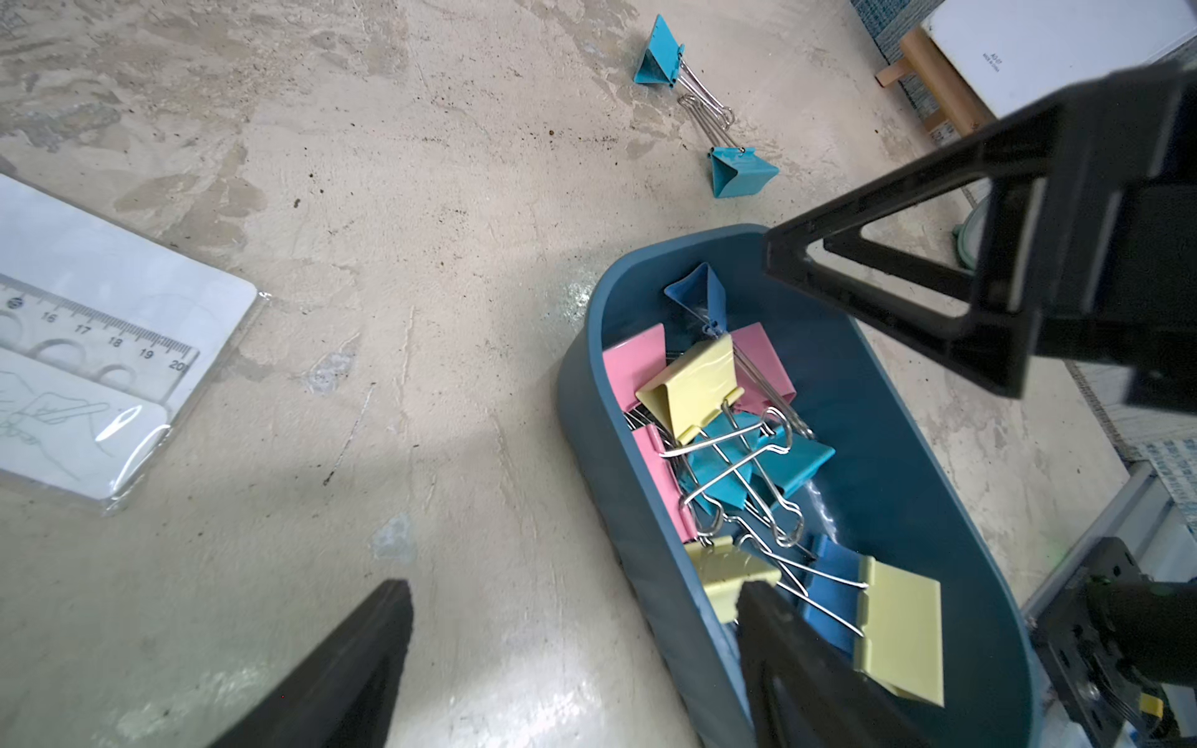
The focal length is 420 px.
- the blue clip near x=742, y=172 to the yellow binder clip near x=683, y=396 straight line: 0.189 meters
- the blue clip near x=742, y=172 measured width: 0.035 meters
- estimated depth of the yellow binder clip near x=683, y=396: 0.202 meters
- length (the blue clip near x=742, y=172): 0.051 meters
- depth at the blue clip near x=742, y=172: 0.304 meters
